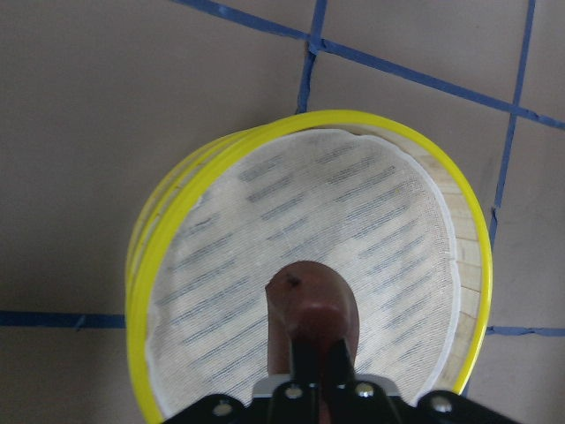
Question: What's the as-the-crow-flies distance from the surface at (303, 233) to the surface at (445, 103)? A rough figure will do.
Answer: Approximately 9 inches.

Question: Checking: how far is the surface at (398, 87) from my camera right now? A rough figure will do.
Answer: Approximately 15 inches.

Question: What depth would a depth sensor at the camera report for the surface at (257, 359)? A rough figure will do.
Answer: Approximately 10 inches.

